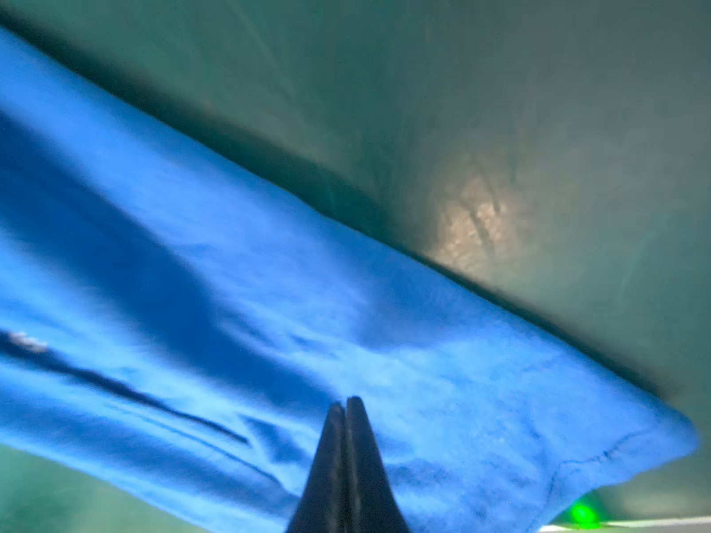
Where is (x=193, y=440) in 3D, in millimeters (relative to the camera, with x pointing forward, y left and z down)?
(142, 78, 78)

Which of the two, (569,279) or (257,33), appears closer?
(257,33)

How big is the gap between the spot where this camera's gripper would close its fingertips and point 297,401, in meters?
0.031

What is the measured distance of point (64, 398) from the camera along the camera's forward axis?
132 millimetres

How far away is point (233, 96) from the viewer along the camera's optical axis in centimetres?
7.5

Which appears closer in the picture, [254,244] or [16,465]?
[254,244]

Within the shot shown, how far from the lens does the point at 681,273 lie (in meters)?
0.096

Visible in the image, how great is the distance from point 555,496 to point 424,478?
0.055 meters

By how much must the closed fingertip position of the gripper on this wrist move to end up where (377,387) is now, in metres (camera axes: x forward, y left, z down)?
(0.025, -0.015, -0.001)

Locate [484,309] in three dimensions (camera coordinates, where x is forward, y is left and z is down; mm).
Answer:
(101, -42, 13)

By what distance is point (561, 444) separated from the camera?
0.128 m

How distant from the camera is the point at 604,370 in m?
0.112

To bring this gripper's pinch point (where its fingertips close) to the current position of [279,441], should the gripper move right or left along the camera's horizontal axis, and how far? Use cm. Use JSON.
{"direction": "left", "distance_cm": 2.8}

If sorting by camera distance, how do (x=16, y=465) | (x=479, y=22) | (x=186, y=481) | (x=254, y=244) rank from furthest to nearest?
(x=16, y=465), (x=186, y=481), (x=254, y=244), (x=479, y=22)

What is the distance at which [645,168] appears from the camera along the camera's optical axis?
0.081m

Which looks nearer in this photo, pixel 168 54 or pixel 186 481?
pixel 168 54

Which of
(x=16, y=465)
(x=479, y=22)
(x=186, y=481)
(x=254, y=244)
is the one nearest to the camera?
(x=479, y=22)

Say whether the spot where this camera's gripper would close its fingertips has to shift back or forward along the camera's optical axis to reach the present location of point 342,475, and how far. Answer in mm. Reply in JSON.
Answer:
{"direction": "back", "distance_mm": 20}

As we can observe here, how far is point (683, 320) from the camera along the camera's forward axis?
10.5cm

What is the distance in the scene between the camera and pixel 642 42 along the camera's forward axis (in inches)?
2.67

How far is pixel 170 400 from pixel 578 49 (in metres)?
0.176

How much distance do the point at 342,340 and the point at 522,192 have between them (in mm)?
72

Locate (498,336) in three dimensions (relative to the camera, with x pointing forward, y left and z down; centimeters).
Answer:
(10.3, -4.7, 2.2)

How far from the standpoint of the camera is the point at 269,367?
0.382 feet

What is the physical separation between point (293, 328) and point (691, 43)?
124 mm

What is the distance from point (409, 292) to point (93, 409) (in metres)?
0.154

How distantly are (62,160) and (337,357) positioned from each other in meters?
0.104
